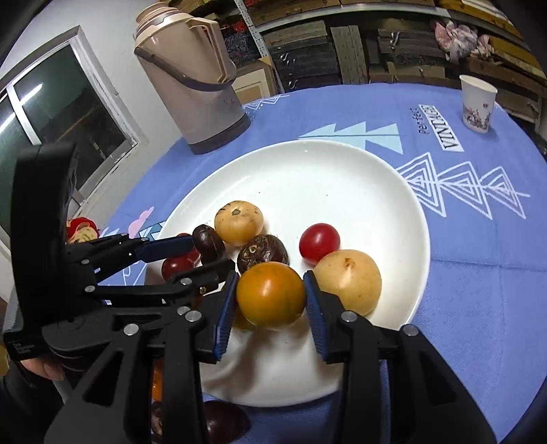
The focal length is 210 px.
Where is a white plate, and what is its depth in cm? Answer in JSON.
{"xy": [303, 184], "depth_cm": 22.5}
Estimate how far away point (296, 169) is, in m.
0.236
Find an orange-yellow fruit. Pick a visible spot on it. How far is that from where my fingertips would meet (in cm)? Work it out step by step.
Where the fingertips would meet: pixel (272, 282), depth ≈ 12.9 cm
Orange-yellow fruit: pixel (270, 289), depth ≈ 9.4 cm
Forward = object depth − fingertip depth = 9.4 − 12.9 = -3.5 cm
Right of the fingertips ≈ -0.1 cm
Down from the fingertips ≈ -0.7 cm
Straight-line distance = √(forward² + right² + down²) = √((-3.5)² + (-0.1)² + (-0.7)²) = 3.6 cm
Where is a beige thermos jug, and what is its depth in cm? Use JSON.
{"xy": [211, 122], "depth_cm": 37.9}
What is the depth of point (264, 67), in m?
0.998
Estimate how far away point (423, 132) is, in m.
0.227
